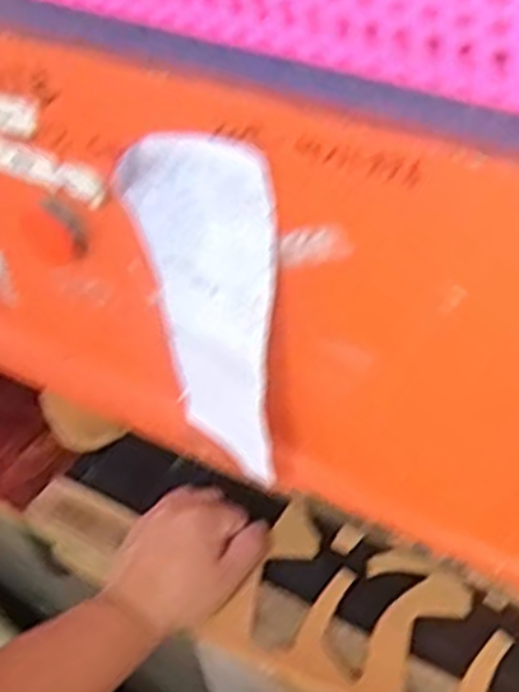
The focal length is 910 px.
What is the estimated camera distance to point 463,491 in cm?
49.5

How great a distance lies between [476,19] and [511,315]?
12.3 centimetres

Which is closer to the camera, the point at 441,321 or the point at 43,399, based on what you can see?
the point at 441,321

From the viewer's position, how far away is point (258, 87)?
411 millimetres

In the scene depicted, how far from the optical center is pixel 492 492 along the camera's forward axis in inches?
18.99

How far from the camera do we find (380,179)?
15.47 inches

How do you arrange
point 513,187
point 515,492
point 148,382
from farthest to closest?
point 148,382
point 515,492
point 513,187

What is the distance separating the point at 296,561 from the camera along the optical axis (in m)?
0.580

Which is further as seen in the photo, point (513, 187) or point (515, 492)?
point (515, 492)

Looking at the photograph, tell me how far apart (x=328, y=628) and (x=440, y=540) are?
88 mm

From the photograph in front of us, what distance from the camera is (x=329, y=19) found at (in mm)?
405

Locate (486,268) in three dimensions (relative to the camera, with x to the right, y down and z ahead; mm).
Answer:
(98, -33, 390)

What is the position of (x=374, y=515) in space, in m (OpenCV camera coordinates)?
(0.070, 0.103, 0.543)

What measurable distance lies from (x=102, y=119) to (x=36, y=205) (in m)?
0.096

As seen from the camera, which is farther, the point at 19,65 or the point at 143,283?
the point at 143,283

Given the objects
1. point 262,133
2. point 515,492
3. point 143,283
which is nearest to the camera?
point 262,133

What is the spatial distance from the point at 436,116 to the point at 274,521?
304mm

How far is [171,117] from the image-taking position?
443mm

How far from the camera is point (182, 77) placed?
431 millimetres

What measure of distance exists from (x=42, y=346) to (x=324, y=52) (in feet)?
1.128

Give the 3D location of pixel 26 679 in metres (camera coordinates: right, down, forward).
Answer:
(-0.117, 0.168, 0.456)

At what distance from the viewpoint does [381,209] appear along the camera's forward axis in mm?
403

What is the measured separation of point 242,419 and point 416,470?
0.335ft
